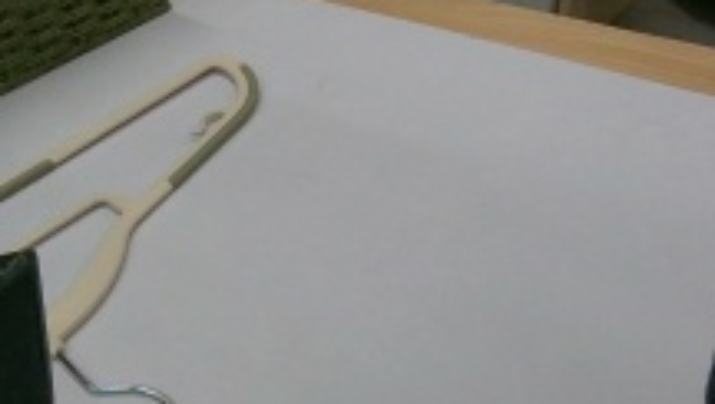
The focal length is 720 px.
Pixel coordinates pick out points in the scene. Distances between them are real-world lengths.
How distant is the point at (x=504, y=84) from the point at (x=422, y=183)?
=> 0.105 meters
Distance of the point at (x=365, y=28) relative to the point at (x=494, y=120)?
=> 0.142 meters
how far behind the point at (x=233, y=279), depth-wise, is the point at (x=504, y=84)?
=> 0.113 meters
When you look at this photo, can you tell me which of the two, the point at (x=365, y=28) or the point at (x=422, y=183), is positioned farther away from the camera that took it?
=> the point at (x=365, y=28)
